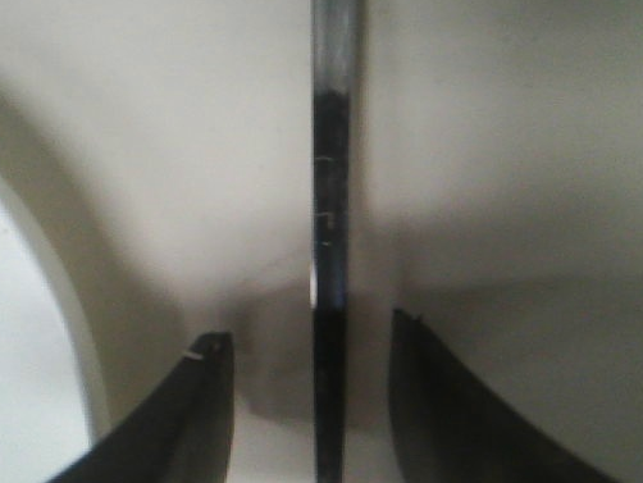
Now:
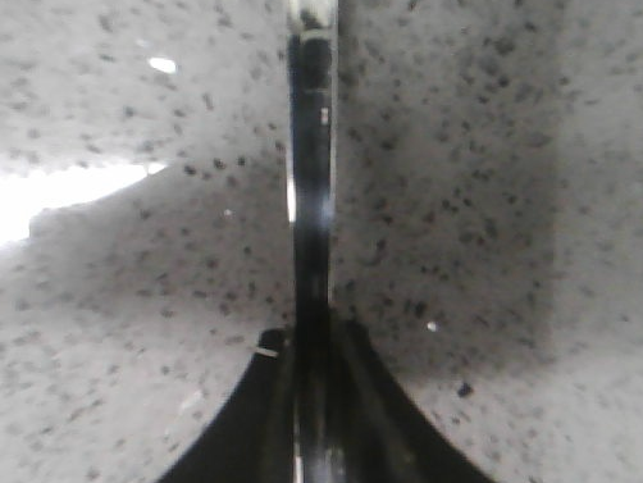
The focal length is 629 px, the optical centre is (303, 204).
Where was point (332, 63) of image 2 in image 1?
moved
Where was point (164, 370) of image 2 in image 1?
out of view
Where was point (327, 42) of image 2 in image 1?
moved
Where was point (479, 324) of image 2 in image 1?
out of view
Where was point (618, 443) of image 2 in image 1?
out of view
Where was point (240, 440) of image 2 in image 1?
on the gripper
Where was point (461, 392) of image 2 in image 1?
out of view
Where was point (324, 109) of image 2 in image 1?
moved
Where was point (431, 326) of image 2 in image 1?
out of view
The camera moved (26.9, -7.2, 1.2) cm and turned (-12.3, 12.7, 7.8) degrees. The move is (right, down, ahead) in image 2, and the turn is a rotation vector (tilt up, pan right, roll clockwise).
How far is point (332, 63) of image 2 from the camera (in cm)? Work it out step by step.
Match in image 1: it moved, so can't triangulate
Depth ≈ 11.1 cm
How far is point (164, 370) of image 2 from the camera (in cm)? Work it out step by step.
Match in image 1: out of view, so can't triangulate
Depth ≈ 13.0 cm
